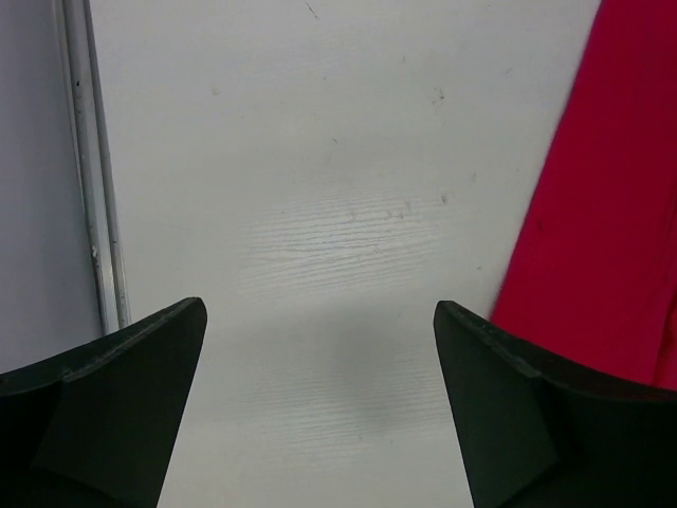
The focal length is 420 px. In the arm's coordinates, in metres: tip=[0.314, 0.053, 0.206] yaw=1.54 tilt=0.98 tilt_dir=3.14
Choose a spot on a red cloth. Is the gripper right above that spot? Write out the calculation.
Red cloth: at (588, 288)
Going straight down, the gripper lands at: (337, 305)
Gap right in the image: about 0.200 m
Gap up in the image: about 0.014 m
Image right, in the arm's axes = (cos(yaw), sin(yaw)) = (cos(1.54), sin(1.54)) = (0.031, 1.000)
Image up, in the arm's axes = (-sin(yaw), cos(yaw)) = (-1.000, 0.031)
Move = gap right * image right + gap up * image up = 0.200 * (0.031, 1.000) + 0.014 * (-1.000, 0.031) = (-0.008, 0.200) m
Goal = tip + move = (0.314, 0.053) + (-0.008, 0.200) = (0.306, 0.253) m
Length of the move = sqrt((-0.008)^2 + 0.200^2) = 0.200 m
Lined up (within 0.02 m)? 0.200 >= 0.02, so no
